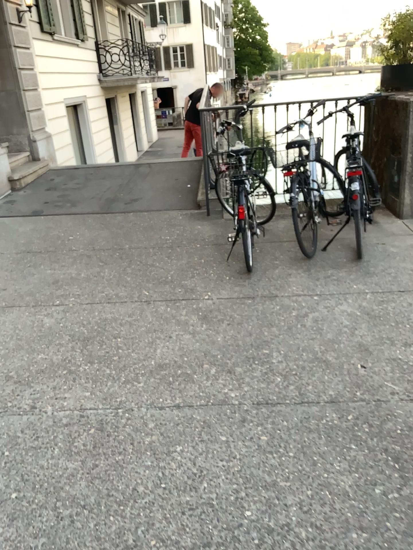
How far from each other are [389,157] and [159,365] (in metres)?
3.48

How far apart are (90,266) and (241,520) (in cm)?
268

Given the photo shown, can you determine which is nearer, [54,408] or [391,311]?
[54,408]

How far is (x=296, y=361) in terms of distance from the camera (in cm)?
244

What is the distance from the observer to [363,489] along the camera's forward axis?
1.68m

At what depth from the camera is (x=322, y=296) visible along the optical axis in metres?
3.12

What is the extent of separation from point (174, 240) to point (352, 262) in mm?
1644

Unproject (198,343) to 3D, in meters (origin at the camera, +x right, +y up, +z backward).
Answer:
(-0.05, -0.40, -2.65)

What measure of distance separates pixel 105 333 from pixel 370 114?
3.58 meters

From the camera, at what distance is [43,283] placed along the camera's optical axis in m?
3.59

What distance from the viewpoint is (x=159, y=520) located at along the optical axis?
1.61m

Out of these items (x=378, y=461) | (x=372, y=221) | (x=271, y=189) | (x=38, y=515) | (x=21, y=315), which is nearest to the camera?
(x=38, y=515)

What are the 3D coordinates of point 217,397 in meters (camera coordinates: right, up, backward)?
(0.05, -0.60, -2.21)

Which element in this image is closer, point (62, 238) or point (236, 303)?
point (236, 303)

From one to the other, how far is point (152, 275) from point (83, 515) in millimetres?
2141

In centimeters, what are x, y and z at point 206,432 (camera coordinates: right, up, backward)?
(0, -69, -200)

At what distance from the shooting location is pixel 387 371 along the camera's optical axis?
231cm

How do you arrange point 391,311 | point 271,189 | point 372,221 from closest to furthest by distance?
point 391,311
point 271,189
point 372,221

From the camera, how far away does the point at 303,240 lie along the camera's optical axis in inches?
161

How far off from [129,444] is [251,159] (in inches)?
92.1

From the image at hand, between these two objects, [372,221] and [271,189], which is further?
[372,221]

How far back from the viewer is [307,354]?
8.18 ft

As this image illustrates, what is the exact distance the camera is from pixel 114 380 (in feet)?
7.80
